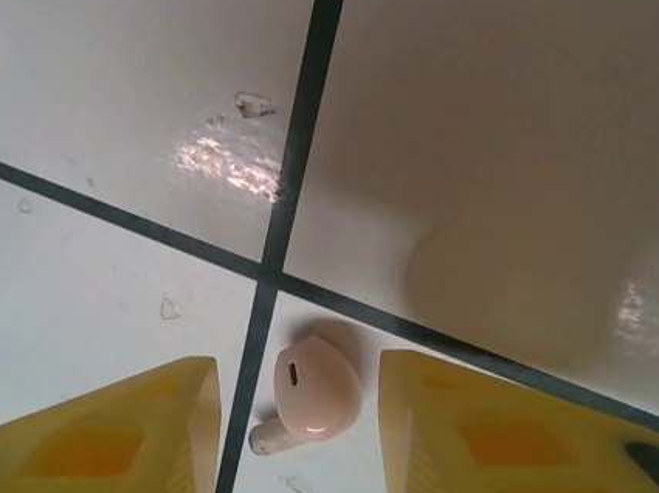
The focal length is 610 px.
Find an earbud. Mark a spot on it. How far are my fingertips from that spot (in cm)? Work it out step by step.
Where the fingertips would meet: at (296, 385), depth: about 9.3 cm
Earbud: at (317, 385), depth: about 10.6 cm
Forward = object depth - fingertip depth = 10.6 - 9.3 = 1.3 cm
Right of the fingertips: about 0.4 cm
Down from the fingertips: about 0.4 cm
Straight-line distance = sqrt(forward^2 + right^2 + down^2) = sqrt(1.3^2 + 0.4^2 + 0.4^2) = 1.4 cm
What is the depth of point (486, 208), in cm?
8.7
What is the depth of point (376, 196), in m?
0.09
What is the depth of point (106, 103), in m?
0.10
